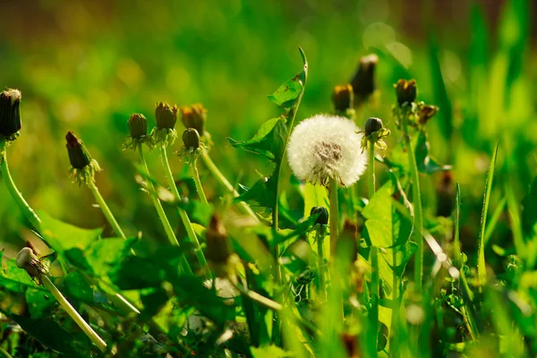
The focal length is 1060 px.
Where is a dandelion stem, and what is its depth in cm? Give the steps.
Position in the image: (415, 205)
Edge pixels: (406, 114), (421, 289)
Apparent size = sqrt((421 - 406)^2 + (289 - 114)^2) = 176 px
Real size ≈ 9.9 cm
Depth = focal length * real size / apparent size = 1060 * 9.9 / 176 = 59.6 cm
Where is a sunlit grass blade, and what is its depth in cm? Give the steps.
Position in the image: (484, 222)
Edge pixels: (479, 283), (497, 143)
Apparent size = sqrt((497 - 479)^2 + (283 - 143)^2) = 141 px
Real size ≈ 7.9 cm
Depth = focal length * real size / apparent size = 1060 * 7.9 / 141 = 59.4 cm
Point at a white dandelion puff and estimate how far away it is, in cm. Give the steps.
Position in the image: (327, 150)
Edge pixels: (289, 141), (367, 159)
Apparent size = sqrt((367 - 289)^2 + (159 - 141)^2) = 80 px
Real size ≈ 4.5 cm
Depth = focal length * real size / apparent size = 1060 * 4.5 / 80 = 59.6 cm
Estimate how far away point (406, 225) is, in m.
0.591
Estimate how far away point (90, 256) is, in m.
0.548
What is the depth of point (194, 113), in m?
0.700
